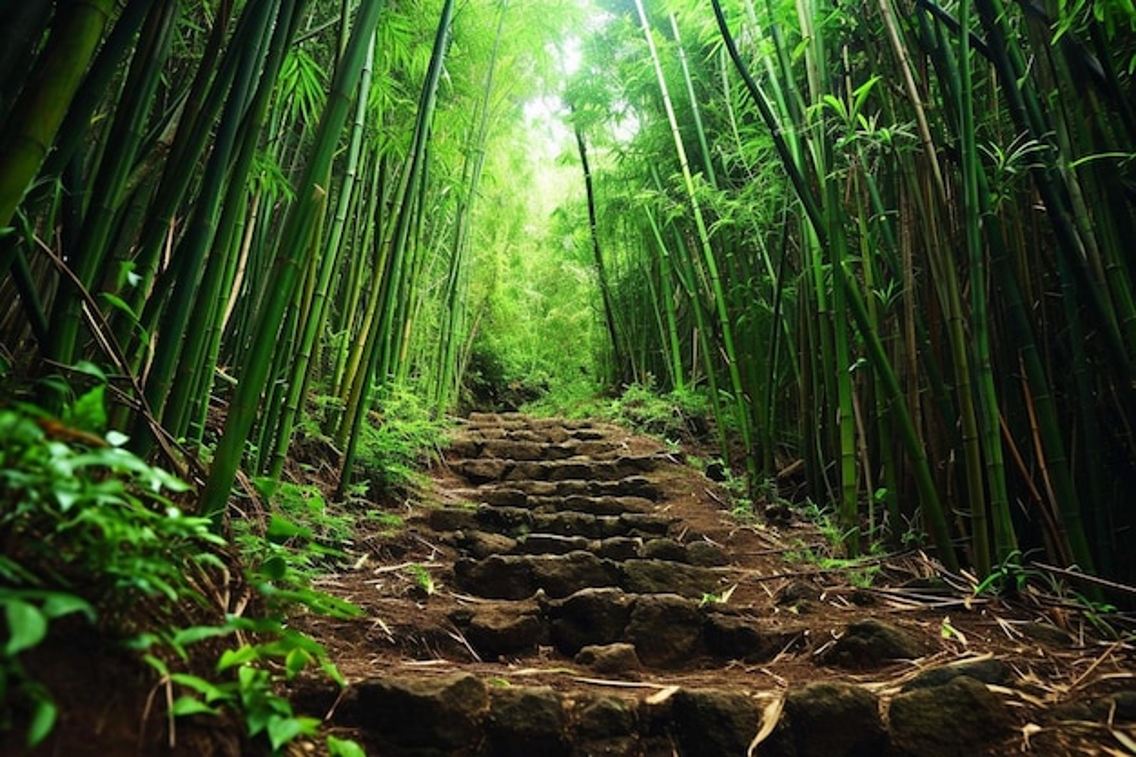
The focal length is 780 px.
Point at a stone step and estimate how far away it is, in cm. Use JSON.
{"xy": [626, 627], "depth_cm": 236.4}
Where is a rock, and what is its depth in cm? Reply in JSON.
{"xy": [420, 712], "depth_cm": 163.3}
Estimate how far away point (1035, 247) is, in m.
2.576
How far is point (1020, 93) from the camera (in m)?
2.441
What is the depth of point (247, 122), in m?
1.829
